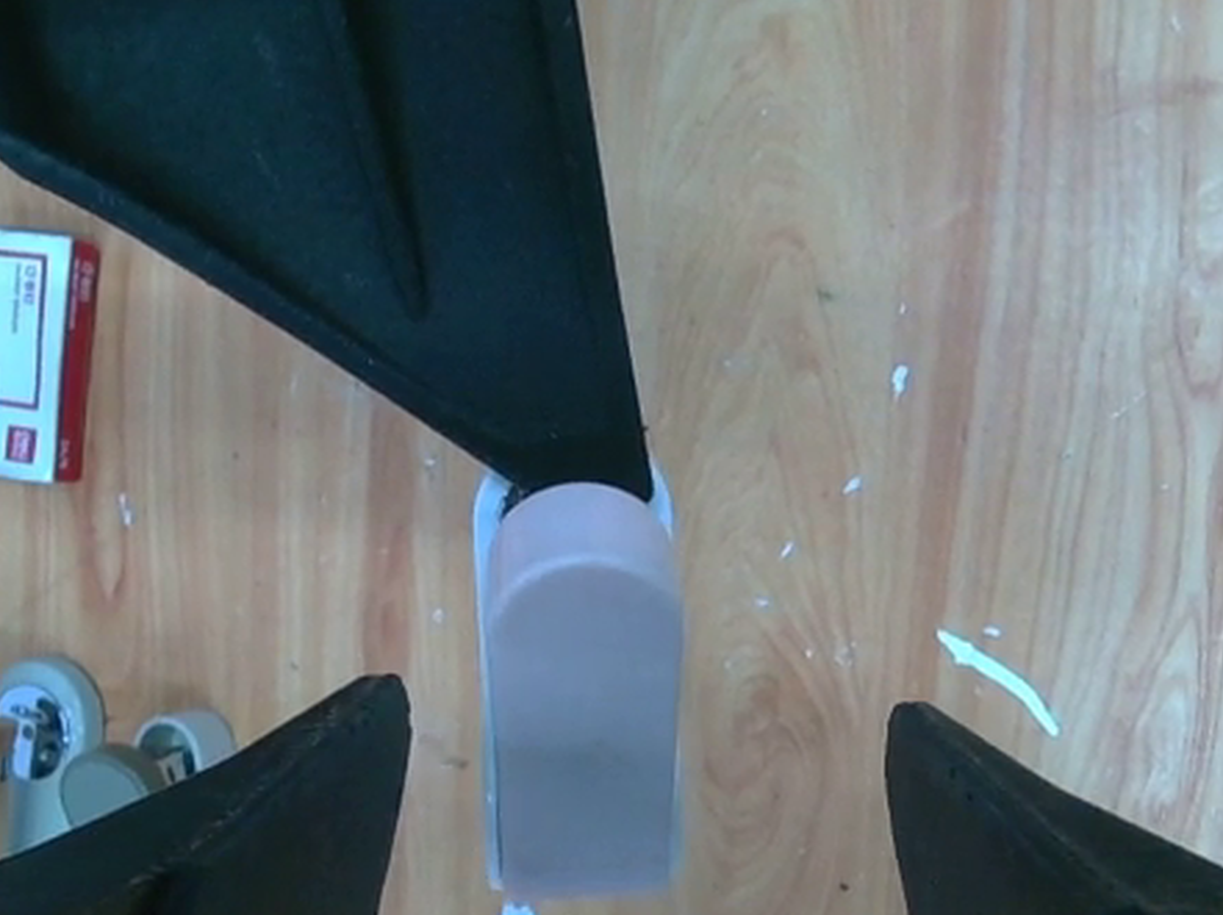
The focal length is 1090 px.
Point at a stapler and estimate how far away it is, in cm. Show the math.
Position in the image: (580, 694)
Opposite edges: (482, 702), (676, 695)
Apparent size = sqrt((676 - 482)^2 + (702 - 695)^2) = 194 px
Real size ≈ 2.2 cm
Distance = focal length * real size / apparent size = 1090 * 2.2 / 194 = 12.4 cm
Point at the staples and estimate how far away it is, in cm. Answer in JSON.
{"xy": [12, 353], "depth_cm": 30.2}
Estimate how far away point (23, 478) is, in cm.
30.5
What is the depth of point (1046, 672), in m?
0.242
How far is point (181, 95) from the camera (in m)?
0.112
